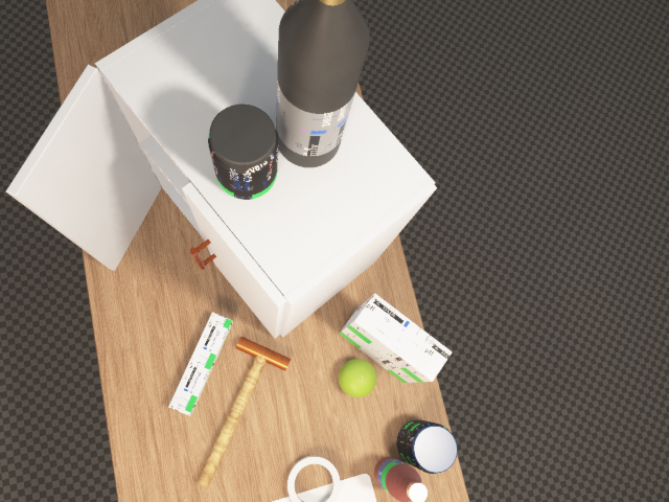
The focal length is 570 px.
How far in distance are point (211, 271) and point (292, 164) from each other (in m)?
0.50

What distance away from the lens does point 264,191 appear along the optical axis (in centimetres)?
73.2

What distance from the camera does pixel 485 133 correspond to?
2211 millimetres

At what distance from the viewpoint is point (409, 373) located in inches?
41.25

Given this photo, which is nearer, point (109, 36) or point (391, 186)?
point (391, 186)

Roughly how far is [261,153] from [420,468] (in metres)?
0.69

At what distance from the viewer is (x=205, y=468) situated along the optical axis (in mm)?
1078

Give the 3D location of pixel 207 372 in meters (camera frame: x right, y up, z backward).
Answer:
(-0.246, -0.236, -1.105)

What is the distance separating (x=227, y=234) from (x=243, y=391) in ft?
1.61

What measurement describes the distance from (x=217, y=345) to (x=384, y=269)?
1.258 ft

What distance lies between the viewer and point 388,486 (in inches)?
39.28

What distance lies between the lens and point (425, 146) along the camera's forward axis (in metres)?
2.17

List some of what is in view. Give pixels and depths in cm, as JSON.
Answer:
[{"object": "box", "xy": [395, 342], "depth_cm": 97.5}, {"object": "bottle", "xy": [399, 480], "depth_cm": 97.2}, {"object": "jar", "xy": [427, 446], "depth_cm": 102.9}, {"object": "hammer", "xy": [240, 402], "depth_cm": 111.1}]

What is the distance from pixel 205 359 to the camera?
43.71 inches

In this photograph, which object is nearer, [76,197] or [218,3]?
[218,3]

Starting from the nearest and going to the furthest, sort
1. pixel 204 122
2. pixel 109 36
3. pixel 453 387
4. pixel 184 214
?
1. pixel 204 122
2. pixel 184 214
3. pixel 109 36
4. pixel 453 387

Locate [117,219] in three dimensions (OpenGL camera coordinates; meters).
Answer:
(-0.403, 0.059, -1.058)

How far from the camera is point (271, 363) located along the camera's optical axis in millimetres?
1140
